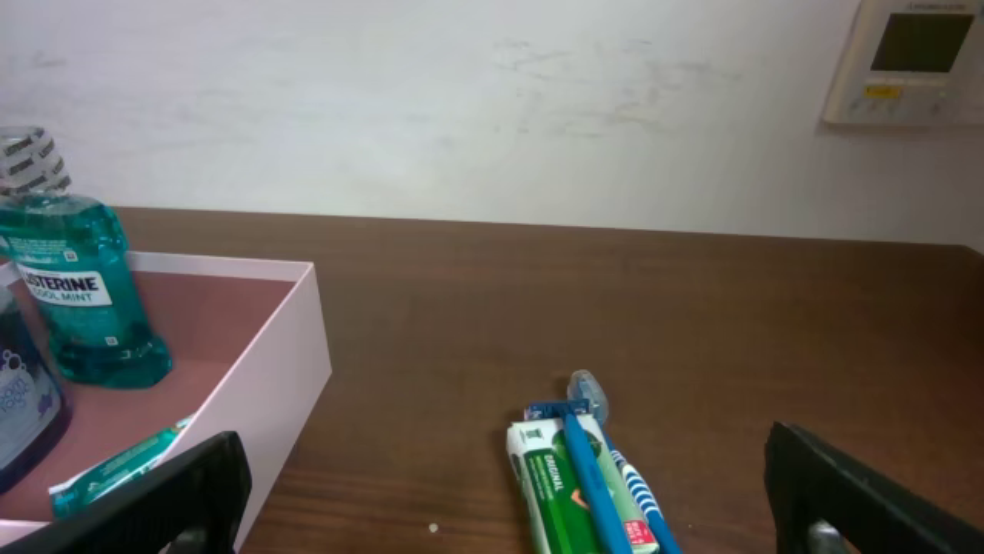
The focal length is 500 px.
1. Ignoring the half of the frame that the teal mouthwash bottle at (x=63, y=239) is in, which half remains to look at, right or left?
Right
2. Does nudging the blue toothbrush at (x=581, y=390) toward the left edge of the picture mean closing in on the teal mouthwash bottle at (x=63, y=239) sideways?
Yes
